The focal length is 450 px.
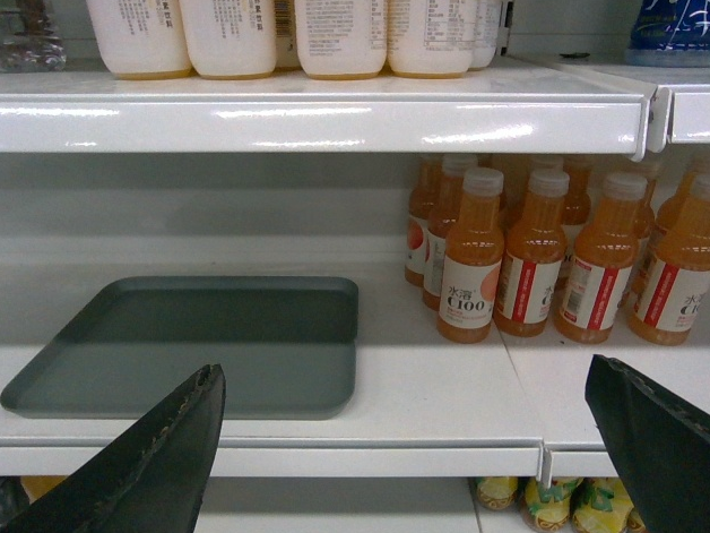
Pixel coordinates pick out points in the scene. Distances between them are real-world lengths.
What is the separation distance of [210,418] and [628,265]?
1.654 feet

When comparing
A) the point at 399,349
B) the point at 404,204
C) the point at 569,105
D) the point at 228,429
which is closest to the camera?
the point at 569,105

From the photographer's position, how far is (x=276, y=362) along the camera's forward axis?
0.486 meters

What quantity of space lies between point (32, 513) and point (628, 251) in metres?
0.535

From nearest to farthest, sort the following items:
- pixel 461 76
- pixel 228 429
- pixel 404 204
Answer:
pixel 461 76 → pixel 228 429 → pixel 404 204

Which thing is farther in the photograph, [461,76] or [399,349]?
[399,349]

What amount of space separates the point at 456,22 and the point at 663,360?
43.4 centimetres

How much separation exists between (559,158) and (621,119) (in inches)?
9.99

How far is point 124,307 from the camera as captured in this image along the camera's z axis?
0.591 metres

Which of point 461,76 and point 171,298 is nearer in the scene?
point 461,76

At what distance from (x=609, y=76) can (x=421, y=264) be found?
1.077ft

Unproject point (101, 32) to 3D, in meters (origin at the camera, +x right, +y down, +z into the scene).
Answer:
(-0.174, -0.160, 0.314)

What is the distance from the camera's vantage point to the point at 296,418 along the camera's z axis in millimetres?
420

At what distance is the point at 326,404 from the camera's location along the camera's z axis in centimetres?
43.0

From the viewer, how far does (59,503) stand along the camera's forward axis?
0.063 m

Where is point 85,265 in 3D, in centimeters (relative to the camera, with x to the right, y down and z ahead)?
(-41.1, -0.1, 69.4)

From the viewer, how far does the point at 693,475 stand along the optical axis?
0.235ft

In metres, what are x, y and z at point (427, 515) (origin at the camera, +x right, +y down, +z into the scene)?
(0.104, 0.354, 0.630)

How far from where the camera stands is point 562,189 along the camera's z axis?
46.4cm

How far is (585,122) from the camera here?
0.840ft

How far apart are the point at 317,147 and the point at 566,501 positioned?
0.561m

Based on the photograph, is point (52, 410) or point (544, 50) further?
point (544, 50)

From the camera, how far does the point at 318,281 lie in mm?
620
